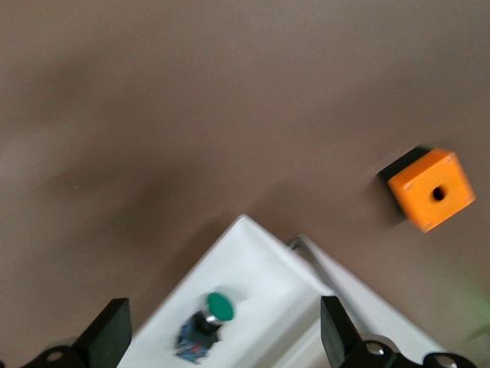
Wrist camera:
[request] Distance and direction, both horizontal and vertical, from the gripper's aim to the button at x=207, y=318? Answer in inches. Round it.
[reply] The move is 1 inch to the left and 4 inches down.
[request] how far forward must the claw go to be level with the white tray at x=253, y=275
Answer in inches. Round it.
[reply] Around 9 inches to go.
[request] Does the end effector need a leftward or rightward shift to align with the white tray at x=253, y=275?
[reply] Right, I think.
